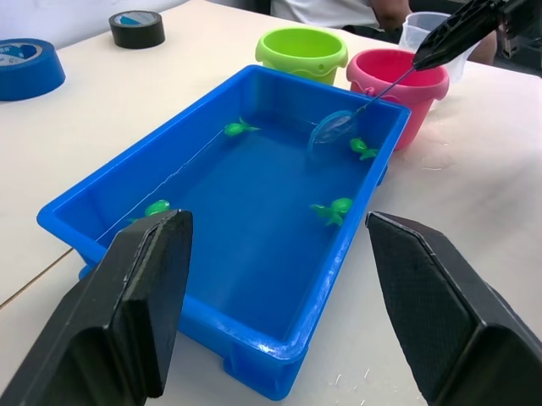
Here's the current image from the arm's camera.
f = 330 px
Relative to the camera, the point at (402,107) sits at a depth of 34.1 cm.
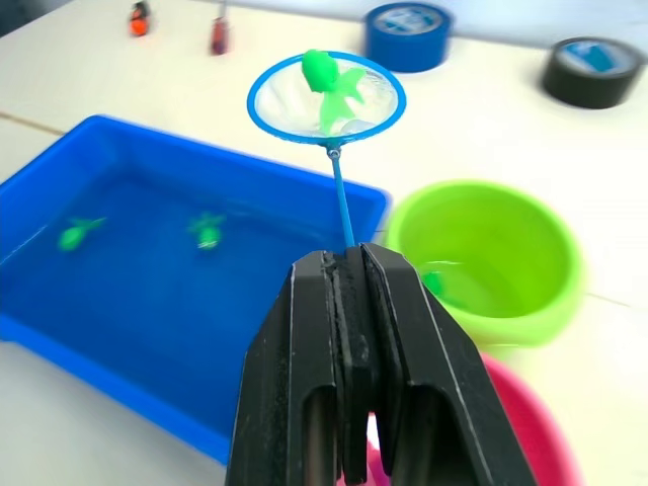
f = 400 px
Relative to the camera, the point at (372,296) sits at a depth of 7.3 cm.
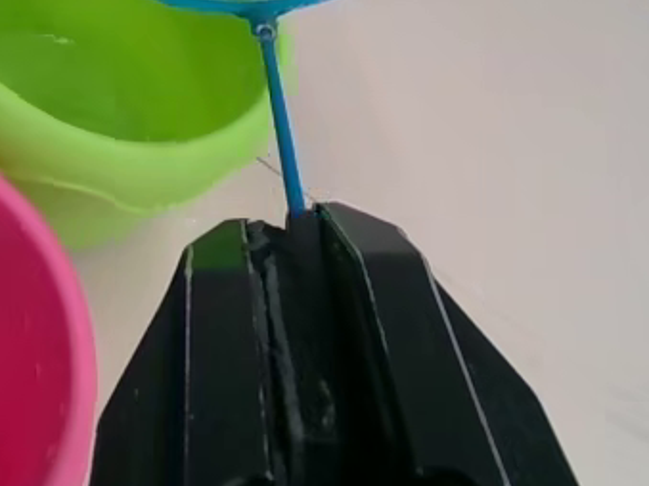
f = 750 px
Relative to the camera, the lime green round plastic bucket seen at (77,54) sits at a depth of 26.6 cm.
